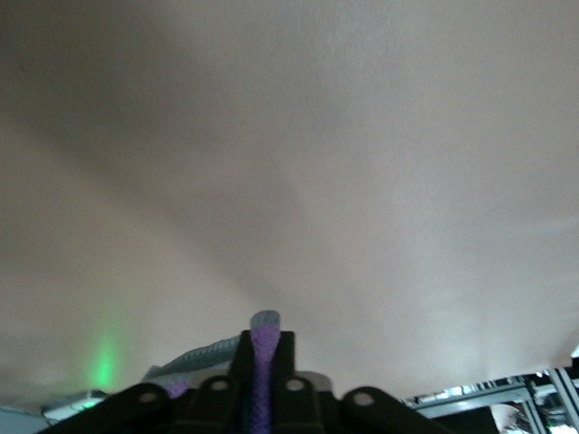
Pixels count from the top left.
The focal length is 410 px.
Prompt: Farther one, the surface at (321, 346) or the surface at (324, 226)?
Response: the surface at (321, 346)

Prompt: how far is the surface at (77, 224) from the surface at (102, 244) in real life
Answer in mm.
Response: approximately 36 millimetres

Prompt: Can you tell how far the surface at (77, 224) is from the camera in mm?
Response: approximately 355 millimetres

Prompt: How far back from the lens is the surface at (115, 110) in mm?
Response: approximately 266 millimetres

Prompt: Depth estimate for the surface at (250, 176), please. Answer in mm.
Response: approximately 336 millimetres

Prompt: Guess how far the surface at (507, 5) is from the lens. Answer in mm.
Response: approximately 242 millimetres

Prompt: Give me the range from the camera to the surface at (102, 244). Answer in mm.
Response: approximately 384 millimetres

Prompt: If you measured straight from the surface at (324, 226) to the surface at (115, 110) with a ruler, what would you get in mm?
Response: approximately 223 millimetres

